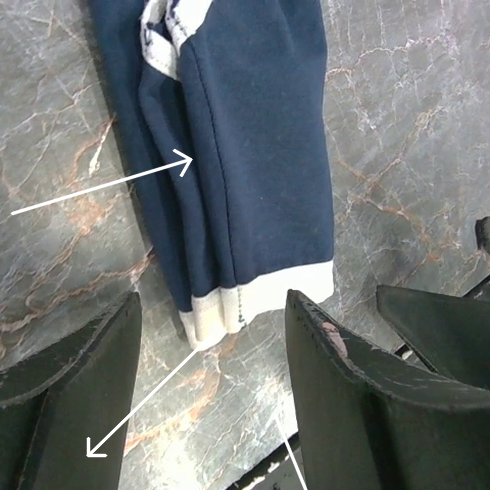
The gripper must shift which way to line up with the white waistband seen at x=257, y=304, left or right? right
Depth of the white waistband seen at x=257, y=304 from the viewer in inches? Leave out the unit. 6.5
